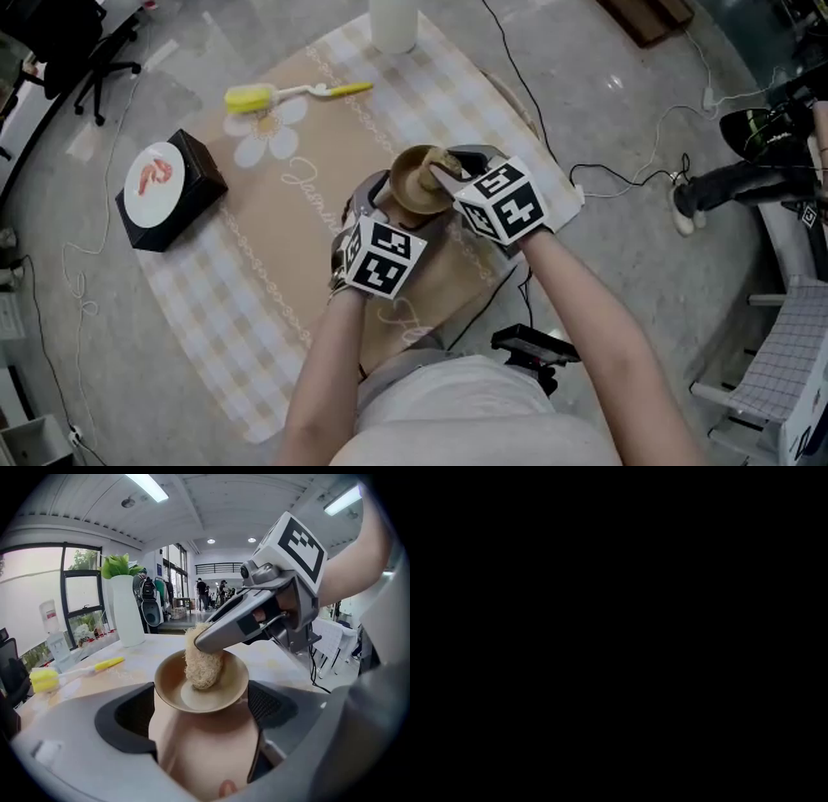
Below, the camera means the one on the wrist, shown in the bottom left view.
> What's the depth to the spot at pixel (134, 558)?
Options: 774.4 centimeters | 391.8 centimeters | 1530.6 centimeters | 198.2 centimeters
198.2 centimeters
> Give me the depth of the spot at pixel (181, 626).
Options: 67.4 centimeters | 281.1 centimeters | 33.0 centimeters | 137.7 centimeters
281.1 centimeters
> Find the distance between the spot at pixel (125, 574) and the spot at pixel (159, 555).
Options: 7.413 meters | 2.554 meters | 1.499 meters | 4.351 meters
4.351 meters
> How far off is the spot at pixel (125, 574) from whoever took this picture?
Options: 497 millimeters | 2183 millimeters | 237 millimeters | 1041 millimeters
237 millimeters
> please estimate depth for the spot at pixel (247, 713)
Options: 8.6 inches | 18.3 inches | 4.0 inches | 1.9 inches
4.0 inches
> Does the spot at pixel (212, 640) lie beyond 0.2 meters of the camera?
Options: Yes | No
No
